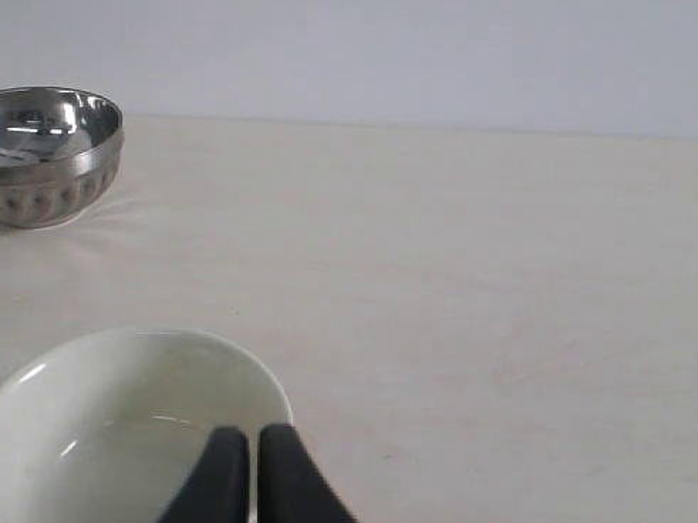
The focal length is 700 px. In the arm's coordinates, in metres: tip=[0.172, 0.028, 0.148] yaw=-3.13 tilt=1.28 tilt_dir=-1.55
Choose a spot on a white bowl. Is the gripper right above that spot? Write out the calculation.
White bowl: at (118, 442)
Spot straight below the gripper: below the picture
Gap right in the picture ≈ -0.065 m
Gap up in the picture ≈ 0.154 m
Picture right, in the arm's axes = (cos(yaw), sin(yaw)) = (cos(-3.13), sin(-3.13)) = (-1.000, -0.012)
Picture up, in the arm's axes = (-sin(yaw), cos(yaw)) = (0.012, -1.000)
Move = gap right × picture right + gap up × picture up = -0.065 × (-1.000, -0.012) + 0.154 × (0.012, -1.000) = (0.067, -0.153) m
Target = tip + move = (0.172, 0.028) + (0.067, -0.153) = (0.239, -0.125) m
Distance to move = √(0.067² + (-0.153)²) = 0.167 m
Lined up (within 0.02 m)? 0.167 ≥ 0.02, so no
